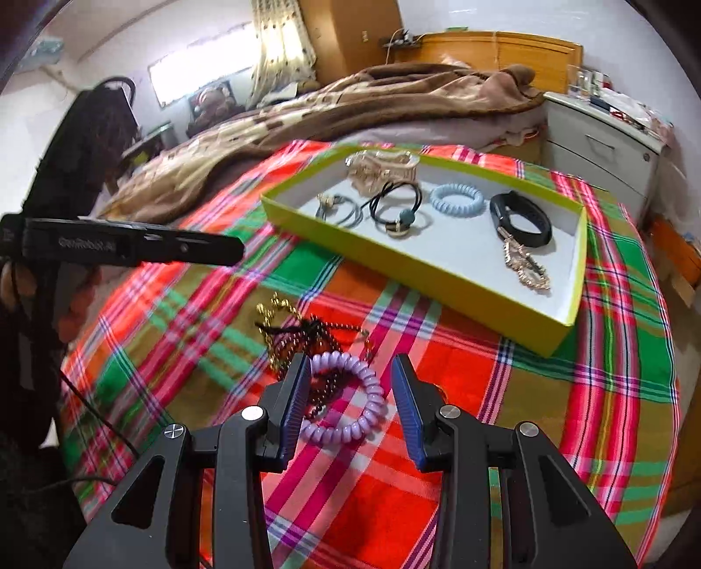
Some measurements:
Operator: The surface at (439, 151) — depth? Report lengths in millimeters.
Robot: Roughly 315 millimeters.
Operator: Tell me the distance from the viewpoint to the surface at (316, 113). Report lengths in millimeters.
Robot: Roughly 547 millimeters.
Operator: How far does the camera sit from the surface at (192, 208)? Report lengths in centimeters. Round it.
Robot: Roughly 51 centimeters.
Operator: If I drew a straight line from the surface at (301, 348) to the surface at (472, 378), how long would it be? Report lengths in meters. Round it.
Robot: Roughly 0.10 meters.
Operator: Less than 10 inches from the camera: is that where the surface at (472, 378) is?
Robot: Yep.
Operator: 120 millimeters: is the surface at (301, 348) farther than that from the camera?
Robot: Yep.
